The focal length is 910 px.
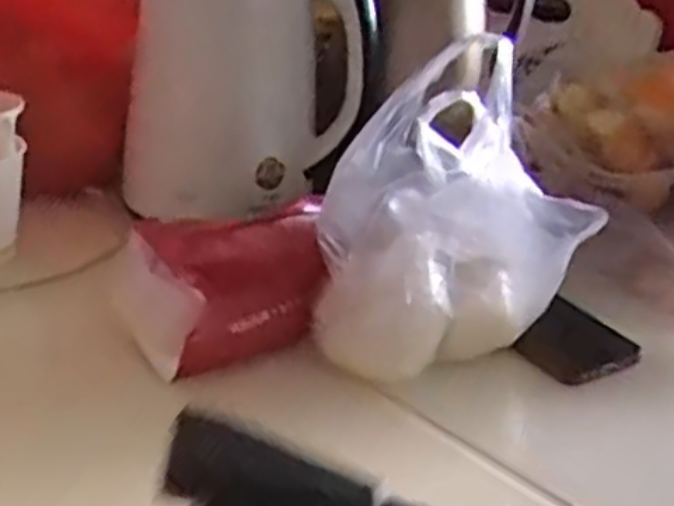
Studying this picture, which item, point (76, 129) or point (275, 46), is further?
point (76, 129)

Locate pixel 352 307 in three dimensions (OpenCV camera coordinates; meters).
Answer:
(0.010, 0.034, 0.570)

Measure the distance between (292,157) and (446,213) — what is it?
0.248m

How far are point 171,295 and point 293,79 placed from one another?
26.4 cm

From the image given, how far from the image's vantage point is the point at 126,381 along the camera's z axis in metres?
0.576

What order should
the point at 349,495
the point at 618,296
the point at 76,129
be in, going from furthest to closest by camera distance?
the point at 76,129 → the point at 618,296 → the point at 349,495

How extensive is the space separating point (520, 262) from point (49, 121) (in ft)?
1.421

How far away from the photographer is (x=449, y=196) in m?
0.512

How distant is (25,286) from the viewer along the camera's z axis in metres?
0.669

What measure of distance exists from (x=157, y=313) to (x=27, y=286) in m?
0.176

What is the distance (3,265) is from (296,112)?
10.14 inches

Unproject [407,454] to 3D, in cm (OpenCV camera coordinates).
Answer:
(4.1, 11.9, 53.8)

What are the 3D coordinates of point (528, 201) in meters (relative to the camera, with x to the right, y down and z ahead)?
(0.113, -0.030, 0.535)

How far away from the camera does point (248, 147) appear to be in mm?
706

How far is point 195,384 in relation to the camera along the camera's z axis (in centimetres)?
55.7

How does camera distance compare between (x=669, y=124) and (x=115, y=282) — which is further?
(x=669, y=124)

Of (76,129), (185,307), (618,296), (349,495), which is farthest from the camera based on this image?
(76,129)

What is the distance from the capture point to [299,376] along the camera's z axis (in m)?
0.548

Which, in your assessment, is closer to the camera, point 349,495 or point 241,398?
point 349,495

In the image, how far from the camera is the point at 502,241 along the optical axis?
1.780 feet

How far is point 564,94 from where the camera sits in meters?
0.843

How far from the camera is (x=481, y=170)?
1.591ft

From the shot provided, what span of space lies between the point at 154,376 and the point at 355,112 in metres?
0.275
